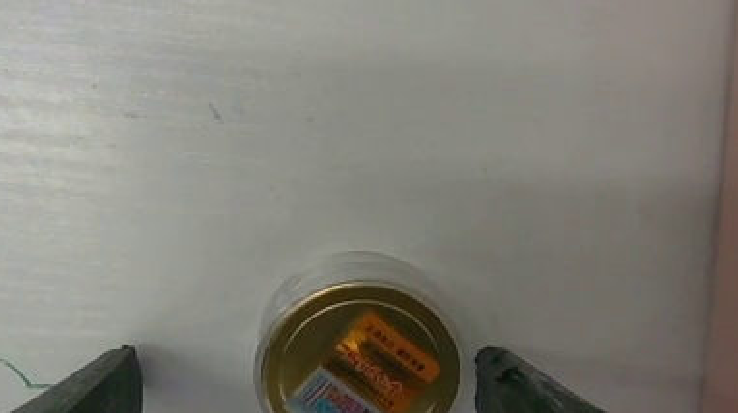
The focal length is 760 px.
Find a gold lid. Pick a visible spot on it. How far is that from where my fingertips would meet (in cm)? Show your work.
Where the fingertips would meet: pixel (307, 363), depth: about 14.9 cm
Gold lid: pixel (362, 367), depth: about 13.6 cm
Forward = object depth - fingertip depth = 13.6 - 14.9 = -1.3 cm
Right of the fingertips: about 1.0 cm
Down from the fingertips: about -0.1 cm
Total distance = sqrt(forward^2 + right^2 + down^2) = sqrt((-1.3)^2 + 1.0^2 + (-0.1)^2) = 1.6 cm
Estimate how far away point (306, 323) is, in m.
0.13
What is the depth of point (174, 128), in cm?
13.6
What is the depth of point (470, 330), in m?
0.15
